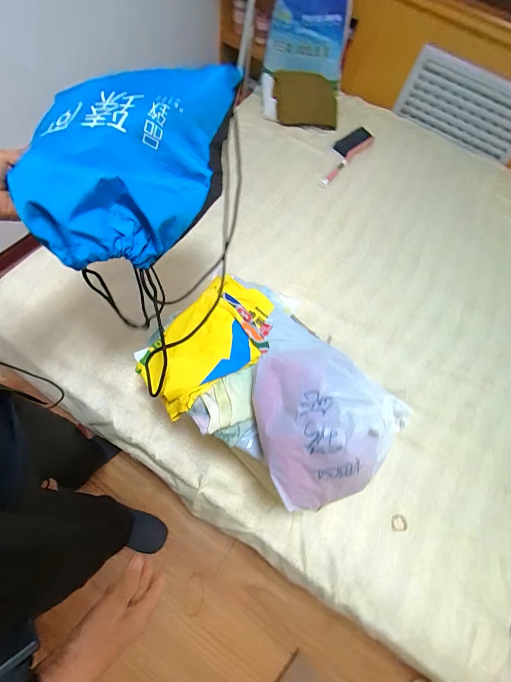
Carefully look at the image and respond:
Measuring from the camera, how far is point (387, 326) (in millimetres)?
923

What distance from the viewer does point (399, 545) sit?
67.3cm

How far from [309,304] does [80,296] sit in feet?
2.187

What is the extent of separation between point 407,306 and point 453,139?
94.2 centimetres

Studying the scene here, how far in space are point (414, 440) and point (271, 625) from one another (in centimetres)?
75.2

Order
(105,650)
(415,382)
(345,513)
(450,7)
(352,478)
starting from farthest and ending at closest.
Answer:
(450,7) → (415,382) → (345,513) → (352,478) → (105,650)

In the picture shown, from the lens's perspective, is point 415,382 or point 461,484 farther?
point 415,382

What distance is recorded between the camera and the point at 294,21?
1.137 meters

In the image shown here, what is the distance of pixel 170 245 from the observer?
455mm

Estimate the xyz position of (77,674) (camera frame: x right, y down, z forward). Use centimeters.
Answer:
(-17.5, 32.7, 28.2)

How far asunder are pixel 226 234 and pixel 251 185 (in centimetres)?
65.3

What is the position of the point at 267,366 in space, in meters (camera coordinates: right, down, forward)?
(0.018, 0.043, 0.486)

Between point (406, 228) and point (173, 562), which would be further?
point (406, 228)

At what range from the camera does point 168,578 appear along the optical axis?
957 mm

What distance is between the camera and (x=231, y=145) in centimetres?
56.4

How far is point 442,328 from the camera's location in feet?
3.063

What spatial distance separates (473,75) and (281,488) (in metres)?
1.533

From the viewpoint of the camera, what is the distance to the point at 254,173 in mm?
1173

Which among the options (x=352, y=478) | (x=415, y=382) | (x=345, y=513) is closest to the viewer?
(x=352, y=478)

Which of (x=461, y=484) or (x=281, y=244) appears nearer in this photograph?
(x=461, y=484)

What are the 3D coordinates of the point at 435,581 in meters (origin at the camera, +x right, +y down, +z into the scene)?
(0.382, 0.512, 0.635)

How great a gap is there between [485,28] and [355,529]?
1.497 meters

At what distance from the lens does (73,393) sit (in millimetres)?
747
